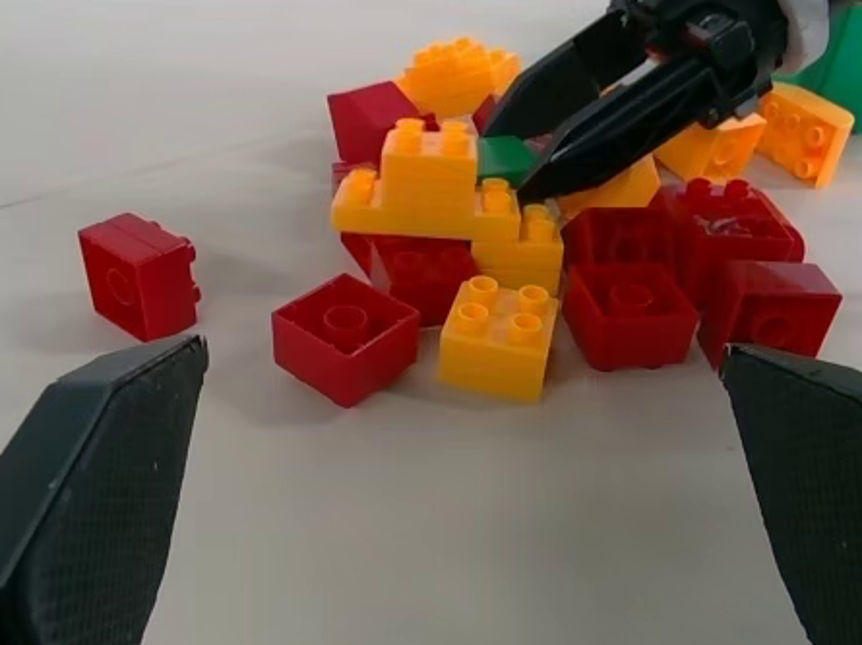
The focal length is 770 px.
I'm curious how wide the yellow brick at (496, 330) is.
Approx. 3.2 centimeters.
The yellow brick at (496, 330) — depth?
Approx. 23.2 centimeters.
